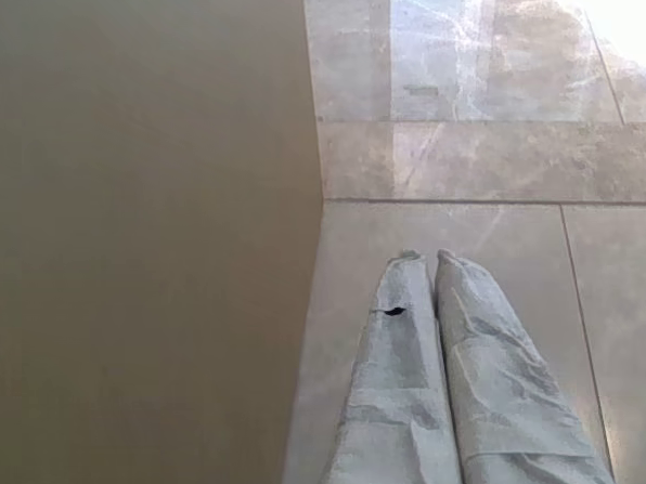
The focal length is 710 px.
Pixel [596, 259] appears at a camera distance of 42.5 inches.
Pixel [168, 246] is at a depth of 17.7 inches.
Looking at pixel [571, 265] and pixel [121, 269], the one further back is pixel [571, 265].
